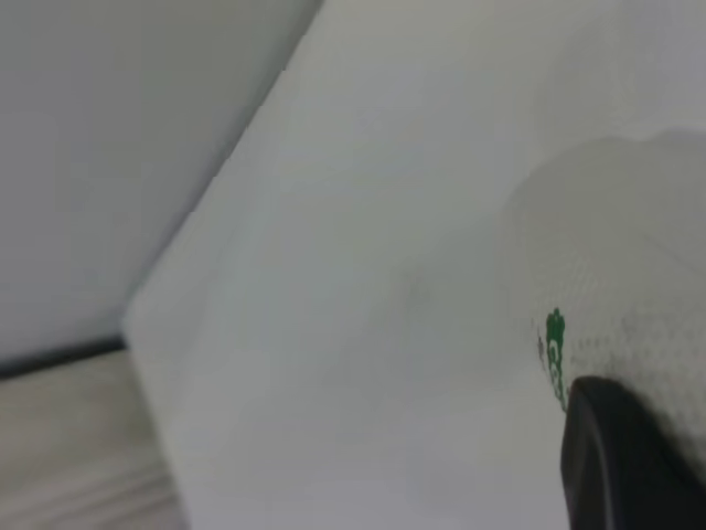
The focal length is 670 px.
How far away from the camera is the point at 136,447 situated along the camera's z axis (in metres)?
0.66

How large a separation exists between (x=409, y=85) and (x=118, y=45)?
16.1cm

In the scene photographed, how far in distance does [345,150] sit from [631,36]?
16.2 centimetres

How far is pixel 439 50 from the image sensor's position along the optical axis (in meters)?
0.32

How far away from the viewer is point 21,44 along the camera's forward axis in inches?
13.44

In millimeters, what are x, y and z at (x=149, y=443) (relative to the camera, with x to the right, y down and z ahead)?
(-206, 167, 665)

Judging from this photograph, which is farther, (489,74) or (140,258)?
(140,258)

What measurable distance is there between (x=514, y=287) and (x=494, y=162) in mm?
57

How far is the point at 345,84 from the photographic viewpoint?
1.195 feet

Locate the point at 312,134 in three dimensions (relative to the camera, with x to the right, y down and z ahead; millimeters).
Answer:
(-28, -80, 389)

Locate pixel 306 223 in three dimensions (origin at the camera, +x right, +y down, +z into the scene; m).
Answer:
(-0.033, -0.030, 0.405)

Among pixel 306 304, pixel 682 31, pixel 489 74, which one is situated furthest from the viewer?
pixel 306 304

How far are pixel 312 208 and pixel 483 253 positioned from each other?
0.12 m

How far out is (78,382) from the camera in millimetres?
677

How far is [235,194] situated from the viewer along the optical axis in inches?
17.88

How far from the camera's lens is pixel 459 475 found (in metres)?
0.35

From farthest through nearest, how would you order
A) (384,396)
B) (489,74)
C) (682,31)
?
1. (384,396)
2. (489,74)
3. (682,31)

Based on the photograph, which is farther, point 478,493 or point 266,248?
point 266,248

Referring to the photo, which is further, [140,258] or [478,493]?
[140,258]

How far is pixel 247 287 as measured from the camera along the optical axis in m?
0.46

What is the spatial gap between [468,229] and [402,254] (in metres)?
0.04

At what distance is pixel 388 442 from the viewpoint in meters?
0.38

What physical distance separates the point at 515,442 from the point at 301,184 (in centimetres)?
19.0
